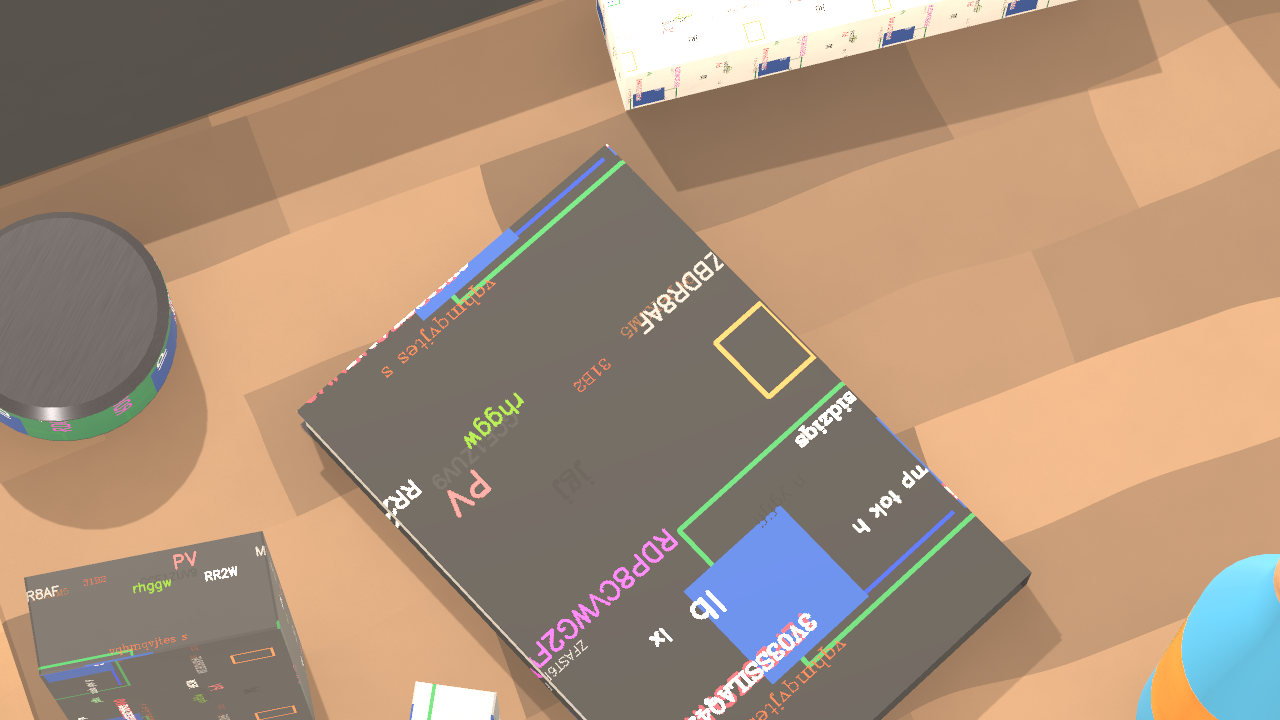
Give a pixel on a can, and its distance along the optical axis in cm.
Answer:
[79, 326], 139.1 cm

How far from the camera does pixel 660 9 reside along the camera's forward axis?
1.43 meters

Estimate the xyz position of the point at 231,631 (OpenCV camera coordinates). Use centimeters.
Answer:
(-13.7, 9.1, 121.8)

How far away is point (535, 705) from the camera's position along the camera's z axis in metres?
1.38

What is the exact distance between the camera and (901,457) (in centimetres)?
139.5

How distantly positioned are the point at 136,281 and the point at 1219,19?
1.471 ft

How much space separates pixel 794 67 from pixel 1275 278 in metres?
0.21

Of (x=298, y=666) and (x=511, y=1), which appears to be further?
(x=511, y=1)

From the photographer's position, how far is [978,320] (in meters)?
1.43

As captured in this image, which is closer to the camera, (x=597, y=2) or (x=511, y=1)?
(x=597, y=2)

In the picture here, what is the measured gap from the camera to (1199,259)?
144.1cm

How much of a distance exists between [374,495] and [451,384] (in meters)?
0.05

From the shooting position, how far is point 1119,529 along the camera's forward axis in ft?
4.61

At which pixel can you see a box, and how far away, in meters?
(171,636), 1.218 meters

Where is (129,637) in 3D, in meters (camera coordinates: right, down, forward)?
(-0.171, 0.093, 1.218)

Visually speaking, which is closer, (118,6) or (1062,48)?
(1062,48)

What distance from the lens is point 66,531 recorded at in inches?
55.22

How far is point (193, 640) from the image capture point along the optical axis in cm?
121.7

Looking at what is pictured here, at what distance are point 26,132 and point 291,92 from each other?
30.9 centimetres
